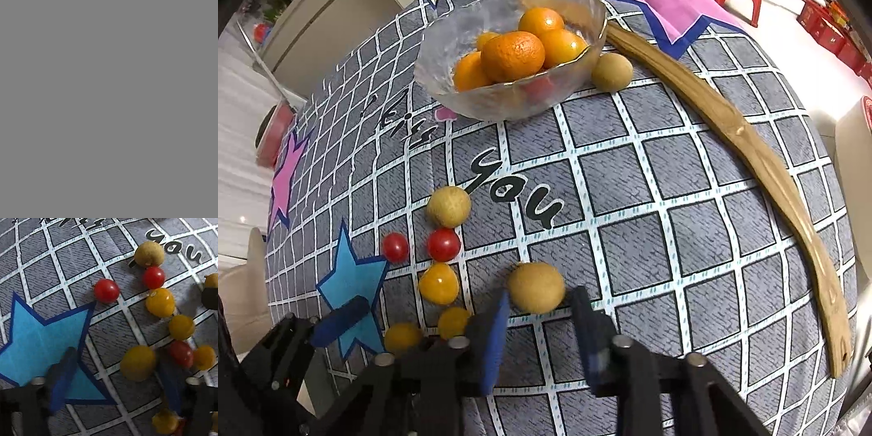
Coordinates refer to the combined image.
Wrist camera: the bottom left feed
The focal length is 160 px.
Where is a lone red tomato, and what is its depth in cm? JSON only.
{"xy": [106, 290], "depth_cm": 12.2}
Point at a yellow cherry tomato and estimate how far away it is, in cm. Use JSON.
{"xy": [137, 366], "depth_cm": 10.4}
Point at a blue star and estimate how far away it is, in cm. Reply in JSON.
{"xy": [41, 338], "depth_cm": 12.6}
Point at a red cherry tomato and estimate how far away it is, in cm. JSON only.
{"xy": [181, 353], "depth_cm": 10.6}
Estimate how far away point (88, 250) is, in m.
0.149
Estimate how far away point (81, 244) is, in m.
0.150
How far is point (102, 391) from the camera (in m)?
0.115
